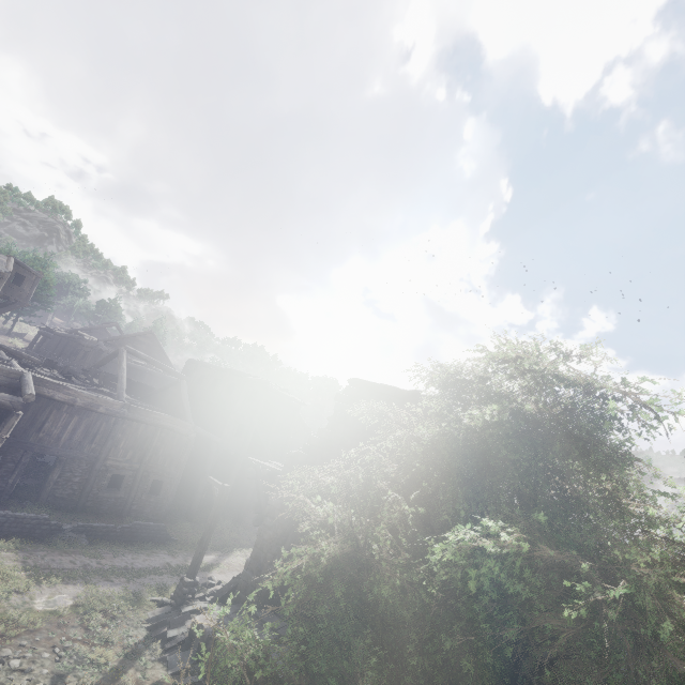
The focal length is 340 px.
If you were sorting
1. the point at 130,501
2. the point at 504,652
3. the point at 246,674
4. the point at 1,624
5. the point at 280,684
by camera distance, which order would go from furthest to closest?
the point at 130,501, the point at 1,624, the point at 504,652, the point at 280,684, the point at 246,674

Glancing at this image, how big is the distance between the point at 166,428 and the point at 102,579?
9358mm

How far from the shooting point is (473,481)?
6.07 m

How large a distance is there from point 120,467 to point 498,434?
2169cm

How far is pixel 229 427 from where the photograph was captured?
83.8ft

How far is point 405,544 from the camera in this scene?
6.47 metres

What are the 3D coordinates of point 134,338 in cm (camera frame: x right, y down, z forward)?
(-2232, -40, 3672)

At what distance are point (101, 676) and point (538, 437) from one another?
1270cm

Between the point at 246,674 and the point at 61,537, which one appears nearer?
the point at 246,674

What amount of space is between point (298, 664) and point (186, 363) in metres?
31.1

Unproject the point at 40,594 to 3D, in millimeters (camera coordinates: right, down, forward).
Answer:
(-9690, 8078, 10977)

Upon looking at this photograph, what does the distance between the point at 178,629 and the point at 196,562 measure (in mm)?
2151

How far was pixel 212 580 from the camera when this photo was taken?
16.1m

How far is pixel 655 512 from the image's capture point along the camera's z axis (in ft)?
18.2

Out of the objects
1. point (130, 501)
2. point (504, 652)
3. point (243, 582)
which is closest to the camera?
point (504, 652)

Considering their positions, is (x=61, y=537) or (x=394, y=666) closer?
(x=394, y=666)

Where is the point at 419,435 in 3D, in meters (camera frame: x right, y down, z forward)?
(1.42, 1.72, 6.36)

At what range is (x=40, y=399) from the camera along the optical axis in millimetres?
16703

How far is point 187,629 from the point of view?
1173 cm

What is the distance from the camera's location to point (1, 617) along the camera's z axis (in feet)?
31.7

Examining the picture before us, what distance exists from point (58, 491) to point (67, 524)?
9.32 ft

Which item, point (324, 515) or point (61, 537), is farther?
point (61, 537)

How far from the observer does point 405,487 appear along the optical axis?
841 cm
